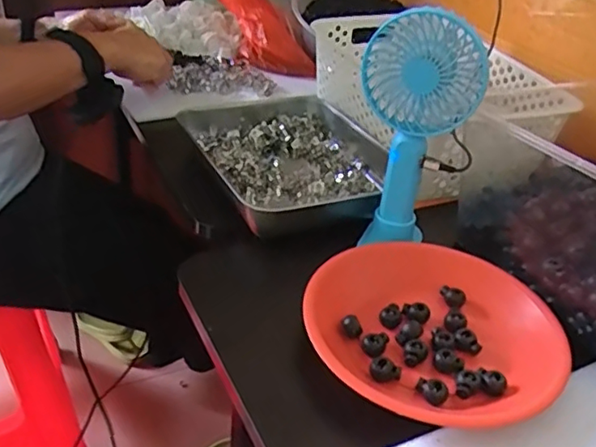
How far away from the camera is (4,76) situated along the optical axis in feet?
1.96

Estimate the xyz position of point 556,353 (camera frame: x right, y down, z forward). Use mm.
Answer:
(188, 94, 423)

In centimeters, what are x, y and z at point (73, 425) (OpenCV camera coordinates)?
(-41.0, 36.9, 106.4)

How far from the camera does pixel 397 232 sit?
1.821 feet

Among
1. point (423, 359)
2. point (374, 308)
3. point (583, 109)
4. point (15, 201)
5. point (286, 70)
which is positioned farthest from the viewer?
point (286, 70)

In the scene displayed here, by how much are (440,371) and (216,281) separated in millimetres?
225

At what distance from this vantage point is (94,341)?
135.5cm

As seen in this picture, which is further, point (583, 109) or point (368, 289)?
point (583, 109)

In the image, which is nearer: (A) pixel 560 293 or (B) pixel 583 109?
(A) pixel 560 293

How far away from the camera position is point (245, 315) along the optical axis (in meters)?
0.58

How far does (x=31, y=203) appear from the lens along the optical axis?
81.7 centimetres

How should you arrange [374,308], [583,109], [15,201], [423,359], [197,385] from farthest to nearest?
[197,385] > [15,201] > [583,109] > [374,308] > [423,359]

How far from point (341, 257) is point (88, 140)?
31.02 inches

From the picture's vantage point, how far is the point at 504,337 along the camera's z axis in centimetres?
45.8

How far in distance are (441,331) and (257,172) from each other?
287mm

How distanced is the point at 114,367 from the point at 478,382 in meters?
1.14

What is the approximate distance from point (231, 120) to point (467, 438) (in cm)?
48.8

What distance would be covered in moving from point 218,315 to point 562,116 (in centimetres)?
42.2

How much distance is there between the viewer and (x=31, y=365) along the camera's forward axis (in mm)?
993

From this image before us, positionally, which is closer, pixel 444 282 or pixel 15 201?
pixel 444 282

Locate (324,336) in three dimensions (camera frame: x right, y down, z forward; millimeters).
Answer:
(20, 85, 437)

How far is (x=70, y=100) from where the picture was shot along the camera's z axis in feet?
2.18

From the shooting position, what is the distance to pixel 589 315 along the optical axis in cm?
44.8
